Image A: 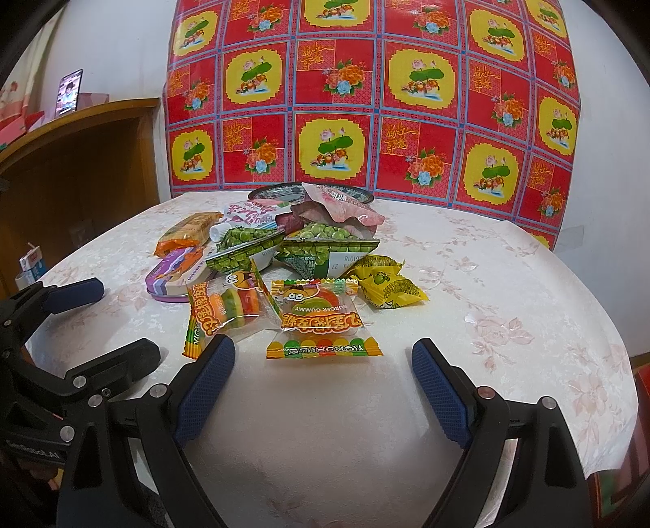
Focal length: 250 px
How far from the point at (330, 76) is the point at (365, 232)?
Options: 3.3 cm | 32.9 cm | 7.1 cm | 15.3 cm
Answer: 32.9 cm
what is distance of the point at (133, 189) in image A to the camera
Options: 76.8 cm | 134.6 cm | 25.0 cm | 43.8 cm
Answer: 43.8 cm
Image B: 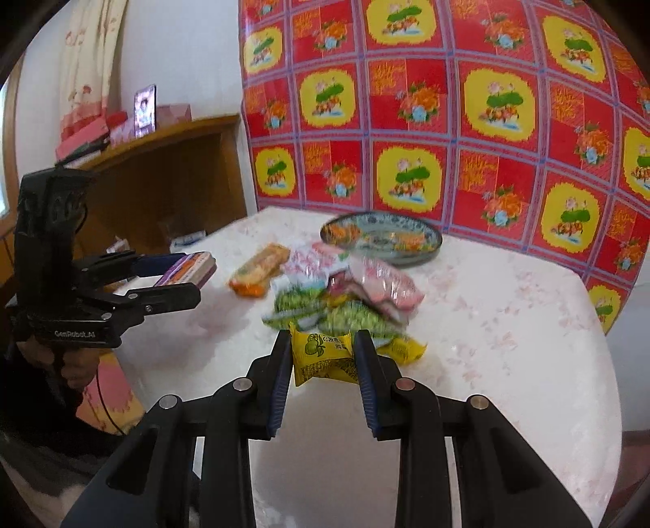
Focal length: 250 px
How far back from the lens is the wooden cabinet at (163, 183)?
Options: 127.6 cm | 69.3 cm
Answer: 69.3 cm
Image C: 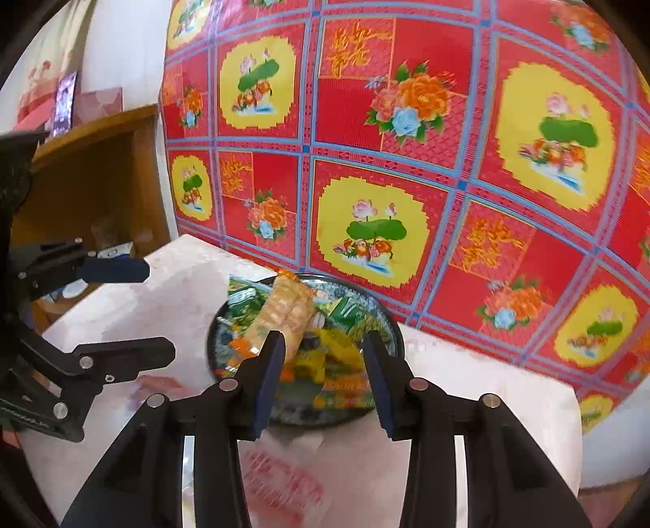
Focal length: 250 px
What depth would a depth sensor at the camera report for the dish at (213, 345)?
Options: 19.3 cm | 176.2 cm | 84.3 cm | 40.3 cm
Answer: 19.3 cm
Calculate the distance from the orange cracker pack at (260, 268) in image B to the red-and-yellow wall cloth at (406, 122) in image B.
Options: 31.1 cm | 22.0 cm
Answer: 31.1 cm
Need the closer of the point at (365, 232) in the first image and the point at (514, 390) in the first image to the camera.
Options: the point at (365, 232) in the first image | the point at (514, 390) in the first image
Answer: the point at (514, 390) in the first image
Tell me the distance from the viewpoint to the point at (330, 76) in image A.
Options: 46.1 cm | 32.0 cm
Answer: 32.0 cm
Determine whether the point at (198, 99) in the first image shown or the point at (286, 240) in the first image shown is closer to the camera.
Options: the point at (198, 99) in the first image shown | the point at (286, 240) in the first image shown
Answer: the point at (286, 240) in the first image shown
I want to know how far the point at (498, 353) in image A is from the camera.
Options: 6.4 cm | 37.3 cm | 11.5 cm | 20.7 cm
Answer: 11.5 cm
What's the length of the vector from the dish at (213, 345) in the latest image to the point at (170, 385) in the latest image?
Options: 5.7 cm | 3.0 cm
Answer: 5.7 cm
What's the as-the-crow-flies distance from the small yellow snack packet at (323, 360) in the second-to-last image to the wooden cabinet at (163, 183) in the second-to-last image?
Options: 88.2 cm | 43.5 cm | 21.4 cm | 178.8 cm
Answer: 88.2 cm
